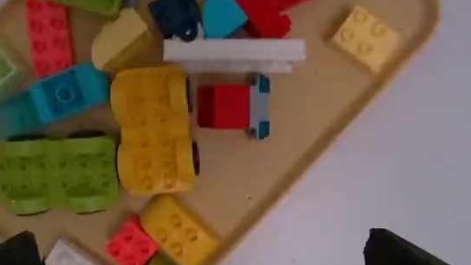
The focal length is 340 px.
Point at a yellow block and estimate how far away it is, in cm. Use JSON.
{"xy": [186, 240], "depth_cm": 26.1}
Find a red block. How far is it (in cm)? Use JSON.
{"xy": [48, 19], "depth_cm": 26.3}
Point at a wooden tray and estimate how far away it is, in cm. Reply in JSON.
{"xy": [248, 174], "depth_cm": 27.5}
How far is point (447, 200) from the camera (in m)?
0.271
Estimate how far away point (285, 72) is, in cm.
26.7
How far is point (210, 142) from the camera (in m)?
0.274
